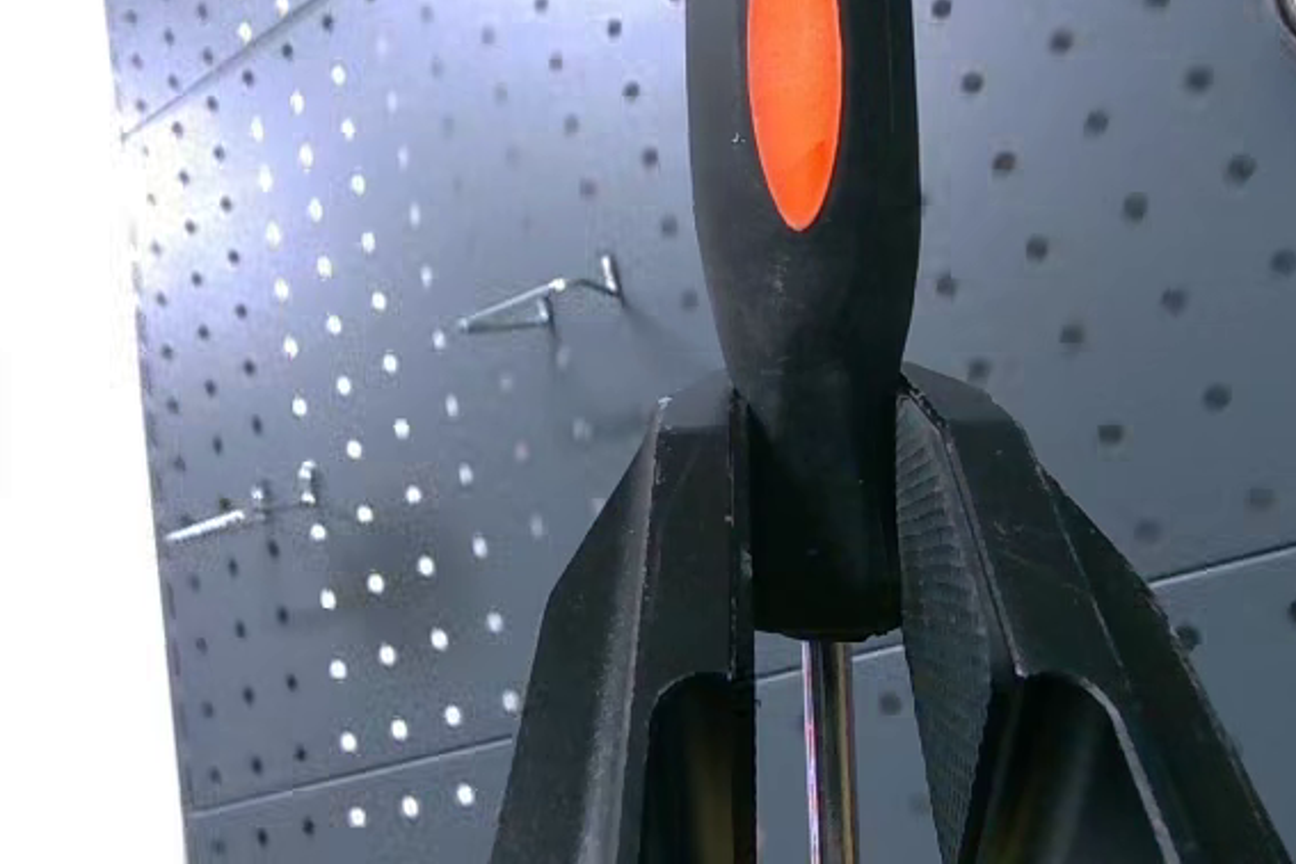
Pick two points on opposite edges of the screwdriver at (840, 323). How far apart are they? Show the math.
Physical span: about 1.9 cm
Edges: (717, 329), (909, 320)
Apparent span = sqrt((909 - 717)^2 + (329 - 320)^2) = 192 px
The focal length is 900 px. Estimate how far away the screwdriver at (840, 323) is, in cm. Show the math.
Distance = focal length * physical span / apparent span = 900 * 1.9 / 192 = 8.9 cm
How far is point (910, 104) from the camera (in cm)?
8.8
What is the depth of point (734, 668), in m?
0.06
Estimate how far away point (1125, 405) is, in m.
0.23
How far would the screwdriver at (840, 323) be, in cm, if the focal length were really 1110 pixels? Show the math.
Distance = focal length * physical span / apparent span = 1110 * 1.9 / 192 = 11.0 cm
